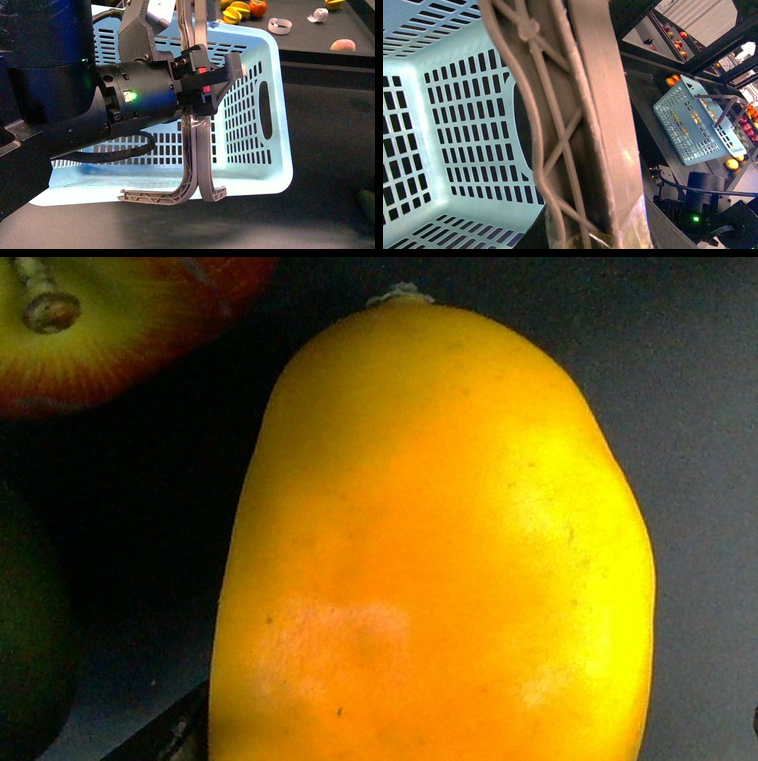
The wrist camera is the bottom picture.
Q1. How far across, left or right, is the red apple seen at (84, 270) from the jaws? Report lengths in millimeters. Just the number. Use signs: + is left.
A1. +51

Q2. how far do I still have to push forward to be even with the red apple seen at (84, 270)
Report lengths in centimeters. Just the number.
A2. 1.2

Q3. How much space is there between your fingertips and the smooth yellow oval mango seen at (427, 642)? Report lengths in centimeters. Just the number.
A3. 3.0

